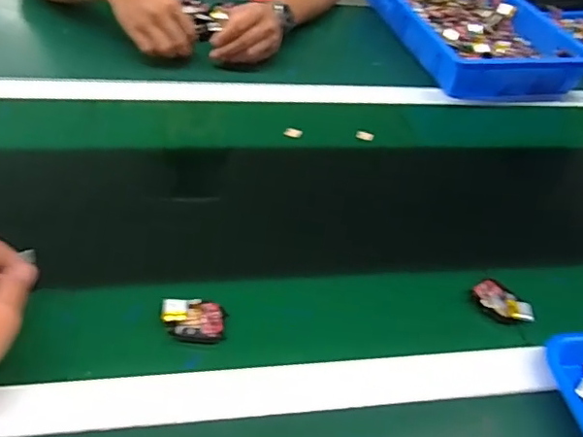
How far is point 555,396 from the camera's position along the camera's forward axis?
17.97 inches

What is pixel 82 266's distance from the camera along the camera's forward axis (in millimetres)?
881

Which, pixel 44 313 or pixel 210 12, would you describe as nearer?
pixel 44 313

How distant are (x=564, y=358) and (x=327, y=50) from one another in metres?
0.586

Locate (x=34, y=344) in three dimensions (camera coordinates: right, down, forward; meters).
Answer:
(-0.198, 0.097, 0.417)

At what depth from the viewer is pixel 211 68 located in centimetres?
78.9

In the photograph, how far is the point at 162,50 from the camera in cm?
74.7

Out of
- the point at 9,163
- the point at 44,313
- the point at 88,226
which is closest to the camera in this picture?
the point at 44,313

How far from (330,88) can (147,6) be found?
0.274 m

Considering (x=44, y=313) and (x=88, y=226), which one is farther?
(x=88, y=226)

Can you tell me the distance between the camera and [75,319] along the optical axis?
437 mm

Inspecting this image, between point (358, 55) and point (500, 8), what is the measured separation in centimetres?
28.6

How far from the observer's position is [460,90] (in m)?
0.811

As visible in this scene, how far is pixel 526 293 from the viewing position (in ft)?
2.127

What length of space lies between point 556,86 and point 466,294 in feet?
1.528

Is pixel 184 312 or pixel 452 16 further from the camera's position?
pixel 452 16

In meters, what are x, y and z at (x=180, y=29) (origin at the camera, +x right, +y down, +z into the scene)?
(-0.150, -0.255, 0.742)

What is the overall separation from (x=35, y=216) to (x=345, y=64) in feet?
1.739

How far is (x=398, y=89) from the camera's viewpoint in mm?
817

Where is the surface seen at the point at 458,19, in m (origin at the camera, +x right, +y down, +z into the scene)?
(0.280, -0.334, 0.945)

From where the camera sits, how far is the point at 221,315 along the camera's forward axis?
0.485 metres

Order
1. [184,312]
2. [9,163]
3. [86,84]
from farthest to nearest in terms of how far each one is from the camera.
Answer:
[9,163], [86,84], [184,312]

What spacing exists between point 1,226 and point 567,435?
0.754 m
